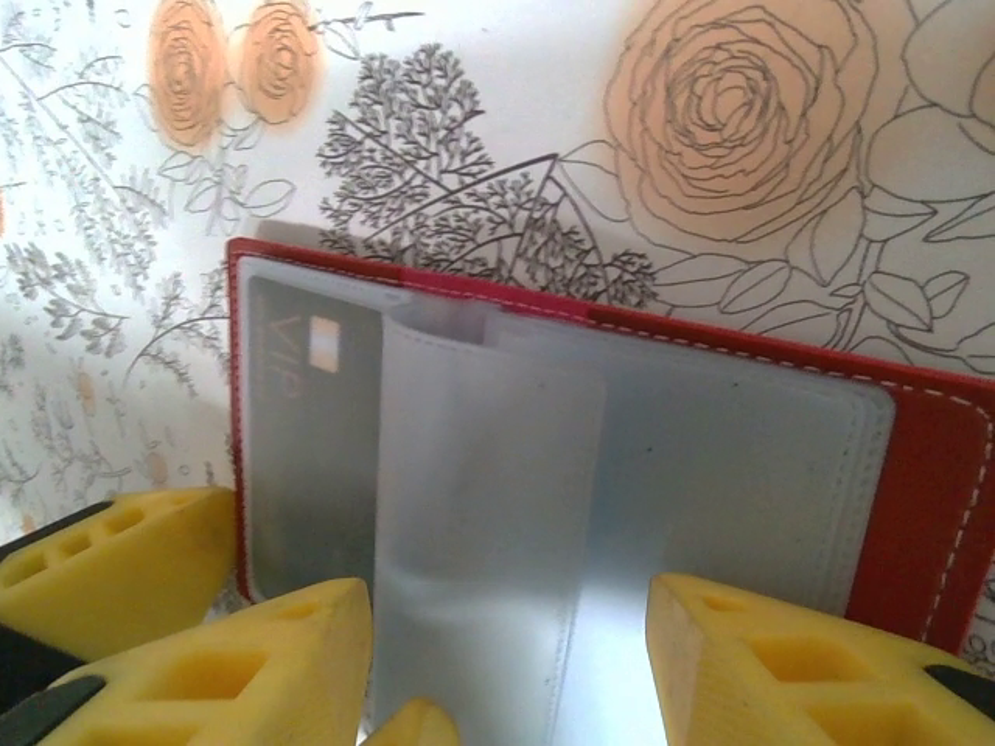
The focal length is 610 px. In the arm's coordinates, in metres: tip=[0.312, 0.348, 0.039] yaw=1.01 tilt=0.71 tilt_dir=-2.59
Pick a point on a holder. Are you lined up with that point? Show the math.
Holder: pixel (933, 498)
Where the gripper would land if it went straight down: (543, 580)
Offset right in the picture ~ 0.051 m
Offset up in the picture ~ 0.022 m
Picture right, in the arm's axes = (cos(yaw), sin(yaw)) = (cos(1.01), sin(1.01)) = (0.532, 0.847)
Picture up, in the arm's axes = (-sin(yaw), cos(yaw)) = (-0.847, 0.532)
Move = offset right * picture right + offset up * picture up = 0.051 * (0.532, 0.847) + 0.022 * (-0.847, 0.532) = (0.008, 0.055) m
Target = tip + move = (0.312, 0.348) + (0.008, 0.055) = (0.320, 0.403) m
Distance to move = sqrt(0.008**2 + 0.055**2) = 0.056 m
Lined up (within 0.02 m)? 0.056 >= 0.02, so no
